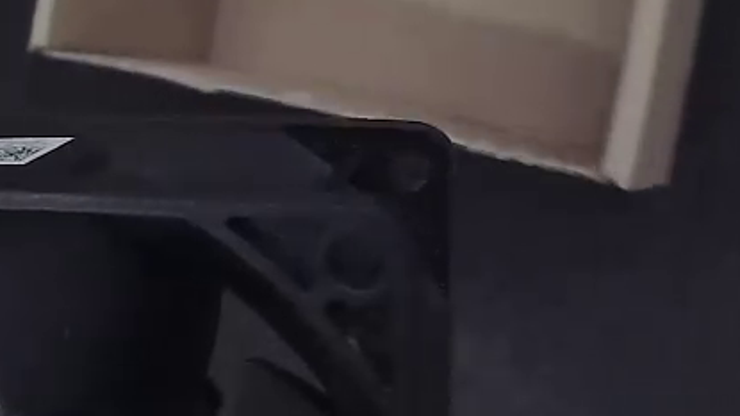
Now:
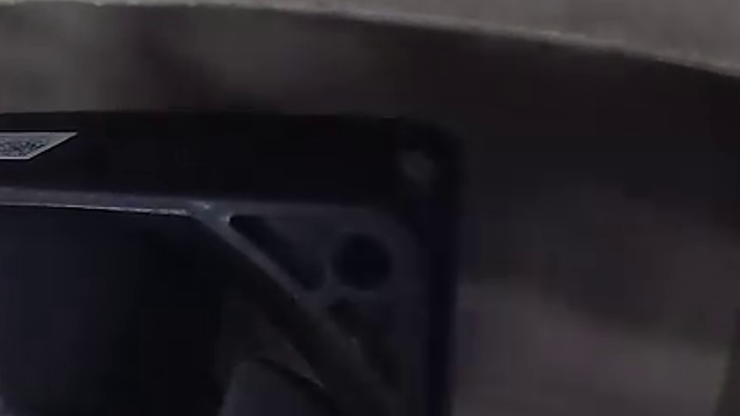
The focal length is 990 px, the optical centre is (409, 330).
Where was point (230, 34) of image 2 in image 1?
out of view
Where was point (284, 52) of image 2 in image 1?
out of view
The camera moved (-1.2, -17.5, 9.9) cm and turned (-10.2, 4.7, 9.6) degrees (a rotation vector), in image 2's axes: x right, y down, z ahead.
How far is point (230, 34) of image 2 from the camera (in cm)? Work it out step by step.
Match in image 1: out of view, so can't triangulate
Depth by eye ~ 15.9 cm
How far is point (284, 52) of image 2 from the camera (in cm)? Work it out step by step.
Match in image 1: out of view, so can't triangulate
Depth by eye ~ 15.8 cm
